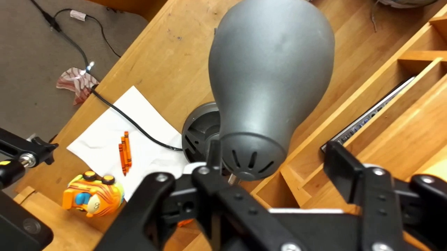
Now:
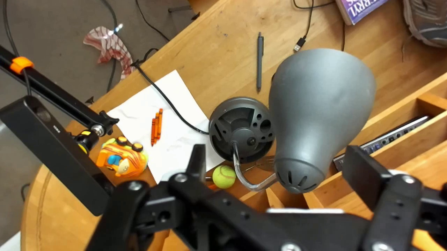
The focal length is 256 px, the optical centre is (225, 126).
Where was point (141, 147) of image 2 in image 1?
[112, 178]
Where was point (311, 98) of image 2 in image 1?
[247, 53]
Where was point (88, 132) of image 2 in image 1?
[7, 162]
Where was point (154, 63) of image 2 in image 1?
[109, 82]
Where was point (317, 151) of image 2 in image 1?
[267, 116]
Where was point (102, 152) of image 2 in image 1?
[66, 192]
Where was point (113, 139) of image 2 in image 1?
[79, 176]
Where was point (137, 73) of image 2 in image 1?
[92, 97]
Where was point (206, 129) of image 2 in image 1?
[179, 145]
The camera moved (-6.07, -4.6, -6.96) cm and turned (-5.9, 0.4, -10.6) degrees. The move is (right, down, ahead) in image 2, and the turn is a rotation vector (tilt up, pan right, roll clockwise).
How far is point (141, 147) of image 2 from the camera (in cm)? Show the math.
In image 1: (112, 178)
Lens distortion: small
Corrected for the turn = (112, 178) rotated by (5.9, -0.4, 10.6) degrees = (106, 130)
Disparity in x = 106 − 141 = -35 px
Pixels from centre = 106 − 225 = -119 px
Depth = (focal length × move right − pixels from centre × move ahead) ÷ disparity = (256 × (-6.07) − (-119) × (-6.96)) ÷ (-35) = (-1553.92 − 828.24) ÷ (-35) = -2382.16 ÷ (-35) = 68.1 cm
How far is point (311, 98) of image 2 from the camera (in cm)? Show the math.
In image 1: (247, 53)
Lens distortion: small
Corrected for the turn = (247, 53) rotated by (5.9, -0.4, 10.6) degrees = (262, 29)
Disparity in y = 29 − 98 = -69 px
Pixels from centre = 29 − 126 = -97 px
Depth = (focal length × move down − pixels from centre × move ahead) ÷ disparity = (256 × (-4.6) − (-97) × (-6.96)) ÷ (-69) = (-1177.6 − 675.12) ÷ (-69) = -1852.72 ÷ (-69) = 26.9 cm
